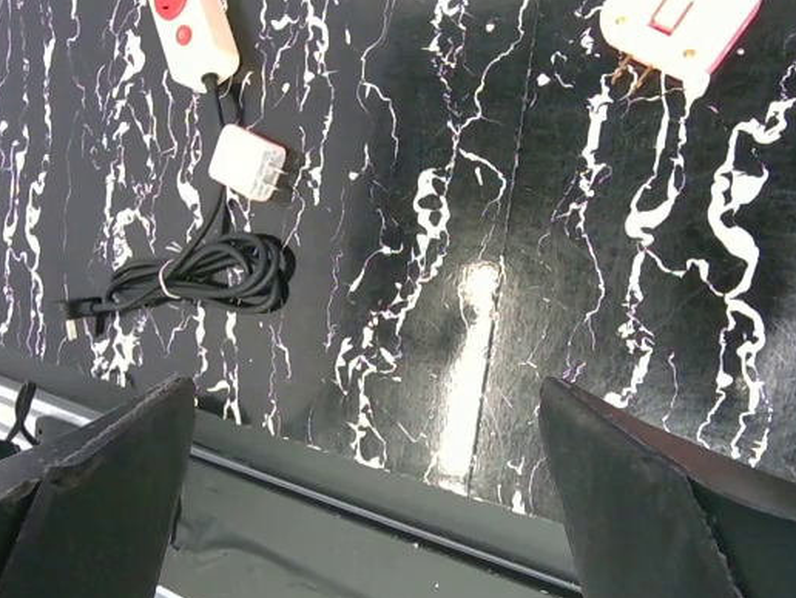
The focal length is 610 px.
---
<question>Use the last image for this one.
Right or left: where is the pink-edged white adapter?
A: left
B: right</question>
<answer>B</answer>
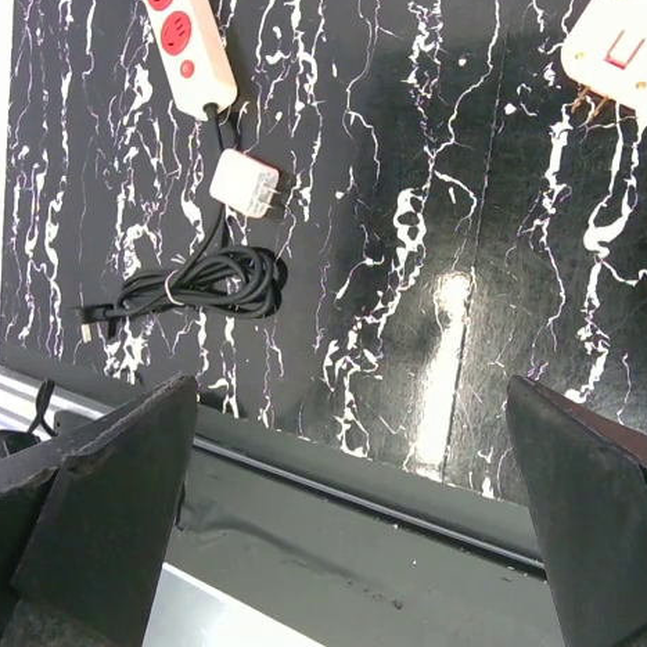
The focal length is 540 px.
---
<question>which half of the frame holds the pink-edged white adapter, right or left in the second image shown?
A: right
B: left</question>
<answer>A</answer>
